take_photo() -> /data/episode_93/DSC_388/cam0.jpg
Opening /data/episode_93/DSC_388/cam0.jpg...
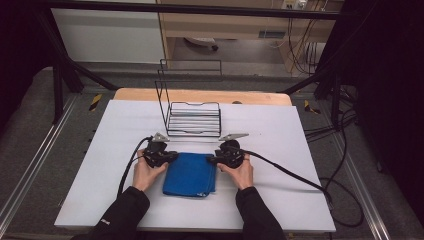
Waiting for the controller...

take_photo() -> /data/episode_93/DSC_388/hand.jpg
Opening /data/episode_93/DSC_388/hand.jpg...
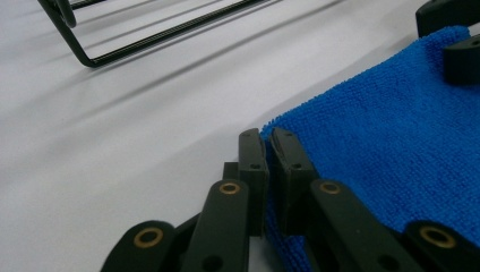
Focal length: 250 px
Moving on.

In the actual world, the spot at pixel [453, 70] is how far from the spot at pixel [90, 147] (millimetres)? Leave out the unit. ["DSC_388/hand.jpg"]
175
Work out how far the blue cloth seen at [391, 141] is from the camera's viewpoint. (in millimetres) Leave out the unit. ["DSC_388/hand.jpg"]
109
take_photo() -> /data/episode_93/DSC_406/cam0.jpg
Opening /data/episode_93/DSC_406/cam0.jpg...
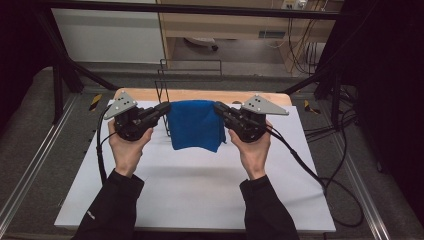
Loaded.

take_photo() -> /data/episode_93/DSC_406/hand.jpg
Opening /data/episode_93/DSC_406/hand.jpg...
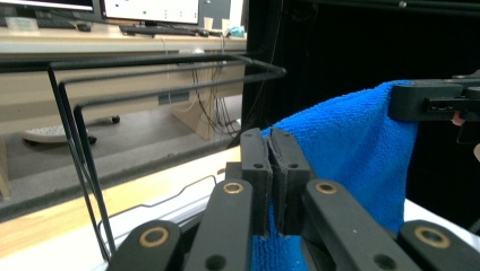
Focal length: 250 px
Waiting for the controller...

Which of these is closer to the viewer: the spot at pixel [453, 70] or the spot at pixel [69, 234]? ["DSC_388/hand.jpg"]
spot at pixel [69, 234]
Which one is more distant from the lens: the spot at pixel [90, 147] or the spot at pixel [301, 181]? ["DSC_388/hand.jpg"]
spot at pixel [90, 147]
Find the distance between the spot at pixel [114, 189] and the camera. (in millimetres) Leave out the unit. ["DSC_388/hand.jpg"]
101
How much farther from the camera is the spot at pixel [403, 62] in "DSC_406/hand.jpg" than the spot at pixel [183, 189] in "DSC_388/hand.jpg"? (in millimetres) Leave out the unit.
984
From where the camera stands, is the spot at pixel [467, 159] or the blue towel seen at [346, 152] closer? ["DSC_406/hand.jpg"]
blue towel seen at [346, 152]
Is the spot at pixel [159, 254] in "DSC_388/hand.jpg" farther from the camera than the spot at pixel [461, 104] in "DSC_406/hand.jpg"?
no
